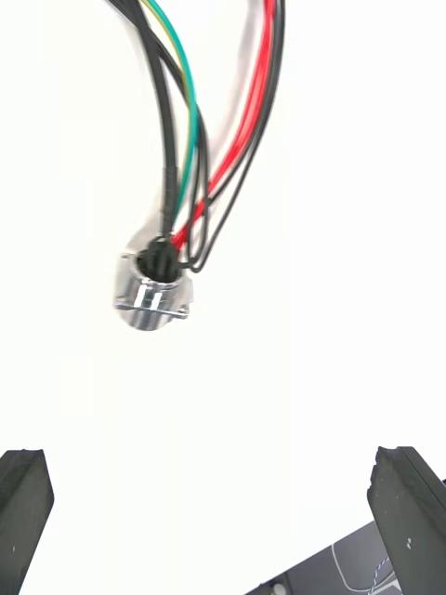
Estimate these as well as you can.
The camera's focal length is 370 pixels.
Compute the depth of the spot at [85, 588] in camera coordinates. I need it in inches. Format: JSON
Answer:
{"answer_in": 10.2}
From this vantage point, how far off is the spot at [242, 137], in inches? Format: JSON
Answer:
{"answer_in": 6.2}
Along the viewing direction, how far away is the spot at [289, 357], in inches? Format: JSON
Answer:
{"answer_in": 7.9}
